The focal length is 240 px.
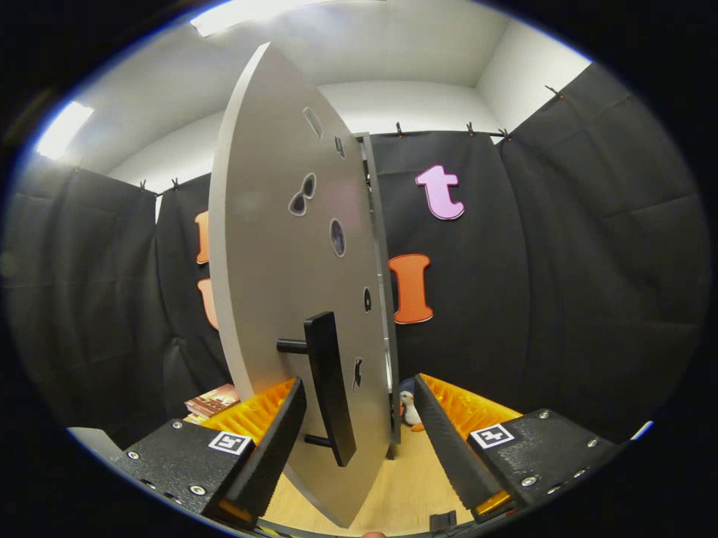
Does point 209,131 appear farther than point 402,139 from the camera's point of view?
Yes

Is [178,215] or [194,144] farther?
[194,144]

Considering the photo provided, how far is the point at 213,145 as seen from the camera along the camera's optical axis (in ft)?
3.933

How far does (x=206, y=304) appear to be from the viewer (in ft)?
3.135

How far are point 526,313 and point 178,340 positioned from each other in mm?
1646

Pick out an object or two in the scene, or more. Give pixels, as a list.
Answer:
- wooden floor [407,486]

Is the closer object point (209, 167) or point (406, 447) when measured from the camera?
point (406, 447)

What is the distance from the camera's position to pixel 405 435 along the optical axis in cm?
58.0

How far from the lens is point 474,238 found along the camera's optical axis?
3.036 feet

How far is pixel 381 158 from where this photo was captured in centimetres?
98.5

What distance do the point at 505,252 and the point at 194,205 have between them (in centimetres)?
148.7

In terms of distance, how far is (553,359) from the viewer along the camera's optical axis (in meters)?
0.734

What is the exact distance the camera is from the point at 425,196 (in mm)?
957

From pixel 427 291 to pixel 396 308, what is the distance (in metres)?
0.150

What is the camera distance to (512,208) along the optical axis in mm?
885

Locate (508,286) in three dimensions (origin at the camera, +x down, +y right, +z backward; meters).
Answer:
(0.078, 0.634, -0.897)

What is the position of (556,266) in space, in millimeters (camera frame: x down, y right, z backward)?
(-23, 789, -748)

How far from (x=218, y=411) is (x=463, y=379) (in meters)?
1.011
